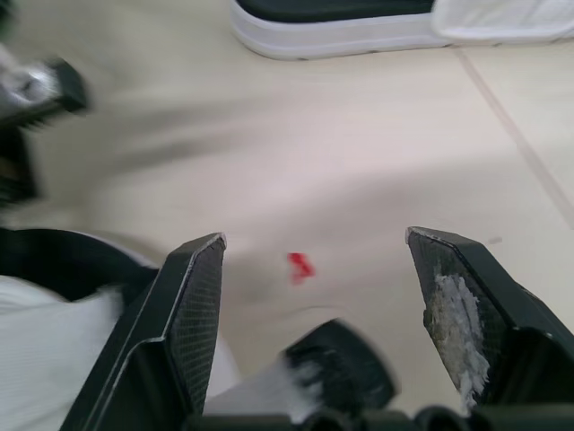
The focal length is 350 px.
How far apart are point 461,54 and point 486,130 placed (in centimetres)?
5.7

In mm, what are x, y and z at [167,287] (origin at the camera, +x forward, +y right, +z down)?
(68, -24, 14)

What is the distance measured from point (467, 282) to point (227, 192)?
0.112 meters

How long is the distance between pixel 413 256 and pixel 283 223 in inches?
2.65

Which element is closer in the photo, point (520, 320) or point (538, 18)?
point (520, 320)

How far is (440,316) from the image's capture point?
8.0cm

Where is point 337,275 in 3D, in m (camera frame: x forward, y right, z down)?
(0.139, 0.019, 0.023)

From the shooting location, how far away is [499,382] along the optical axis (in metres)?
0.062

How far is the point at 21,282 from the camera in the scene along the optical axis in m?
0.109

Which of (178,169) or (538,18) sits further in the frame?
(538,18)

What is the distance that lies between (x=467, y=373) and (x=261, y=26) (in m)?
0.207

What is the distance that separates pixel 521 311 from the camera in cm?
6.1

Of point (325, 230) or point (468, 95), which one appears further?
point (468, 95)

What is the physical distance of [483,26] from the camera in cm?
21.7

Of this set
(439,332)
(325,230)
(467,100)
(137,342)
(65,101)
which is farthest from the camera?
(467,100)

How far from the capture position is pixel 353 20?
211mm

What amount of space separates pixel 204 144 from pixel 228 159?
1.5 cm

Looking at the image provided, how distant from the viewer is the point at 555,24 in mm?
222

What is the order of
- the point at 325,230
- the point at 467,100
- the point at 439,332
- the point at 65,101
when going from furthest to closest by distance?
the point at 467,100 > the point at 325,230 > the point at 65,101 > the point at 439,332

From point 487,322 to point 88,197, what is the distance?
0.153 meters

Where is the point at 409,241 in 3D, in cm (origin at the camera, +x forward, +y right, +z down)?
(10.0, 3.4, 0.7)

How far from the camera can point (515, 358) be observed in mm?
60

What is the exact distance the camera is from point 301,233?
5.90 inches
